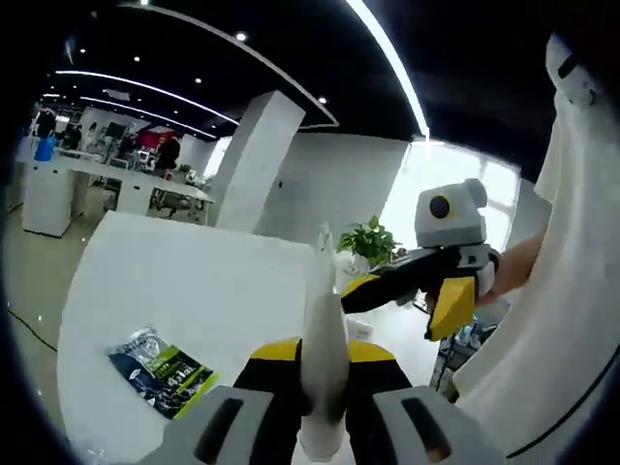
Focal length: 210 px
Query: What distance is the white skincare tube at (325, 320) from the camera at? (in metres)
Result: Approximately 0.08 meters
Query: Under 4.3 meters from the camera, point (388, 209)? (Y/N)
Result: Y
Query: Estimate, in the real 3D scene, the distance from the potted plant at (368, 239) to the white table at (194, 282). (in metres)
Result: Approximately 0.95 meters
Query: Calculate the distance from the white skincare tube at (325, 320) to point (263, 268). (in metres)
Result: Approximately 0.72 meters
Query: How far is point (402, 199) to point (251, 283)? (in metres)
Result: Approximately 2.50 meters
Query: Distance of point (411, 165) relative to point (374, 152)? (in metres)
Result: Approximately 0.62 meters
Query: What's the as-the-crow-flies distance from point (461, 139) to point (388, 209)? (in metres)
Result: Approximately 1.57 meters
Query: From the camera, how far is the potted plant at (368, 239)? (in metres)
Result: Approximately 1.17 meters
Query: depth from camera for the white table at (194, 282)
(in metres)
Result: Approximately 0.46 meters
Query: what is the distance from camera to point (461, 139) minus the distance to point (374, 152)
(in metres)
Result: Approximately -0.75 meters
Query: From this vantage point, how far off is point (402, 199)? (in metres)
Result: Approximately 2.58 meters
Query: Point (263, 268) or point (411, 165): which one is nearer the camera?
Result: Point (263, 268)
